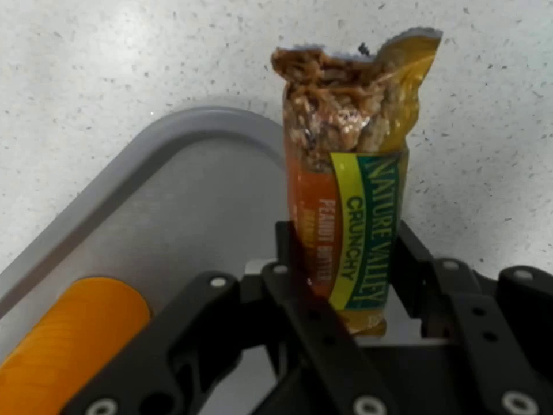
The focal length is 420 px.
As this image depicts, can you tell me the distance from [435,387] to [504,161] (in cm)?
17.8

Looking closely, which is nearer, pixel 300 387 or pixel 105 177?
pixel 300 387

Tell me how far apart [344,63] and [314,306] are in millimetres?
68

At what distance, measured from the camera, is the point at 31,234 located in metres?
0.246

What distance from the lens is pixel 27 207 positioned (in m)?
0.237

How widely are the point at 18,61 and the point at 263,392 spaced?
0.859ft

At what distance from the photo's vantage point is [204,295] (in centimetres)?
11.2

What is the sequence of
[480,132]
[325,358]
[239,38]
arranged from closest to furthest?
[325,358] → [239,38] → [480,132]

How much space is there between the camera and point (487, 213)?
24.2 centimetres

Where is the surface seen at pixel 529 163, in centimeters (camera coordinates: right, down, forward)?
(13.4, -2.3, 22.7)

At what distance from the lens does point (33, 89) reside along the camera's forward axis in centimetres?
20.3

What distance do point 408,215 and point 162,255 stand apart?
0.146m

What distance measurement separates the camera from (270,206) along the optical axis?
235 mm

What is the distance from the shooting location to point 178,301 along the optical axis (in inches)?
4.32

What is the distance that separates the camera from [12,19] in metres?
0.188

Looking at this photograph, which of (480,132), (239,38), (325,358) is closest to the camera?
(325,358)

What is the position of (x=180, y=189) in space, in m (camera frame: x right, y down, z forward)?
(-0.053, -0.010, 0.229)

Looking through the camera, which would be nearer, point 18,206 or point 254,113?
point 254,113

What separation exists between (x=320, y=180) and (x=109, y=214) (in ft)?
0.494

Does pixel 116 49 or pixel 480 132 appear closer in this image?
pixel 116 49

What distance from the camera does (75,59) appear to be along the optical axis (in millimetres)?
197

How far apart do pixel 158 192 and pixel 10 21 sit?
4.09 inches

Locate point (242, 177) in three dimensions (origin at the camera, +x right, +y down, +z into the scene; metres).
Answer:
(-0.019, -0.016, 0.226)
